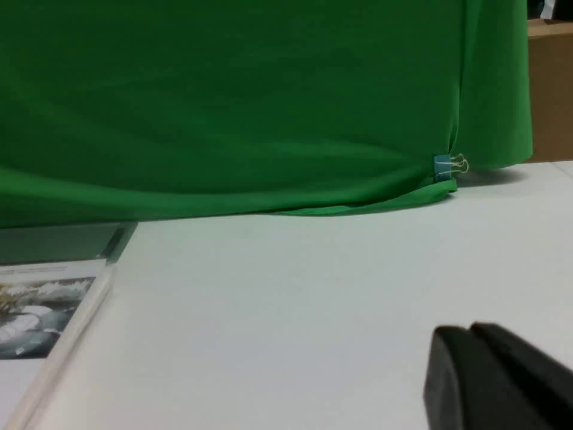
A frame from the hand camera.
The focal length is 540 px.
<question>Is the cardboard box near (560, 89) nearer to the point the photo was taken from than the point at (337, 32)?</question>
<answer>No</answer>
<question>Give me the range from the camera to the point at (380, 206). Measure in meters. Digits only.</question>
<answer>0.63</answer>
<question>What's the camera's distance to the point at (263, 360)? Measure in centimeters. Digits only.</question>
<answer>40</answer>
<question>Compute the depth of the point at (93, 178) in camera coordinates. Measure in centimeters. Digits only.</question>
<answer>66</answer>
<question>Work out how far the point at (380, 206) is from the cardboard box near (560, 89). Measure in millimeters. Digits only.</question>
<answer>274</answer>
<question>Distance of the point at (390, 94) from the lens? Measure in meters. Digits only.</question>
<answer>0.61</answer>
